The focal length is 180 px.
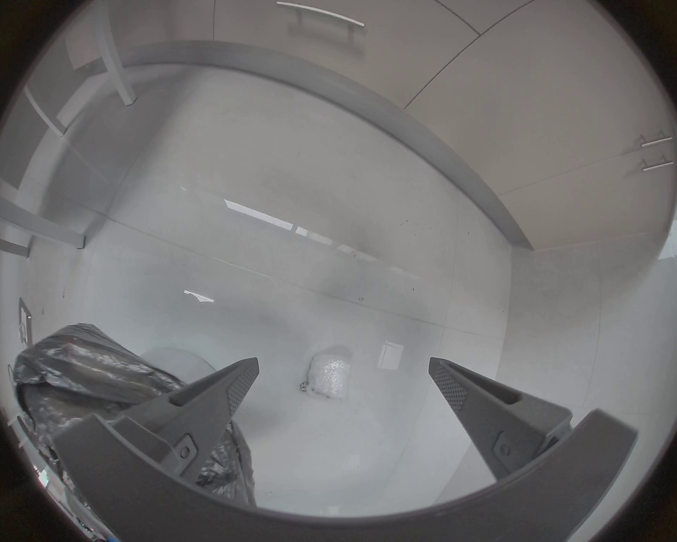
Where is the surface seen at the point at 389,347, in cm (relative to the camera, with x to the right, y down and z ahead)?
(10.6, 16.2, 36.1)

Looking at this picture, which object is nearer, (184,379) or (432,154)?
(184,379)

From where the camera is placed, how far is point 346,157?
352 millimetres

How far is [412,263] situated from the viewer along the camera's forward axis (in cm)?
39.5

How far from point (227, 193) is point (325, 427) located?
0.472 metres

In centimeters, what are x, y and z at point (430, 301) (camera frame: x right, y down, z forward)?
(22.2, 7.3, 41.0)

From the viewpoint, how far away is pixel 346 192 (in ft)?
1.131

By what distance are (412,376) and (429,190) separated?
1.570 feet

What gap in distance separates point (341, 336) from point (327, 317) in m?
0.047

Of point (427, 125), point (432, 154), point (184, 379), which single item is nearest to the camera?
point (184, 379)

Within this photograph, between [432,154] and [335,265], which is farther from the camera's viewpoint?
[432,154]

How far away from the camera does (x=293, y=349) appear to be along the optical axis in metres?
0.291

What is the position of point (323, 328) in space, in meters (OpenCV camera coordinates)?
(-0.026, 0.101, 0.312)

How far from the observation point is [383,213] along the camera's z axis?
374 mm

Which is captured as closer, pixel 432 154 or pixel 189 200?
pixel 189 200

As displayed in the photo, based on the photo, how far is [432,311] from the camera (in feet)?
1.347

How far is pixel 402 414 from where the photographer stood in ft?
1.199

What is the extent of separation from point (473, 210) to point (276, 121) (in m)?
0.646

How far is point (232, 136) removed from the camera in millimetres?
267

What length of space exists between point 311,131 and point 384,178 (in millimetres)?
193

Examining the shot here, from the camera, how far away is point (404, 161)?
416 millimetres

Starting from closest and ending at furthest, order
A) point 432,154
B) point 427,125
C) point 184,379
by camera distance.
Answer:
point 184,379
point 427,125
point 432,154

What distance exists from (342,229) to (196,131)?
358mm
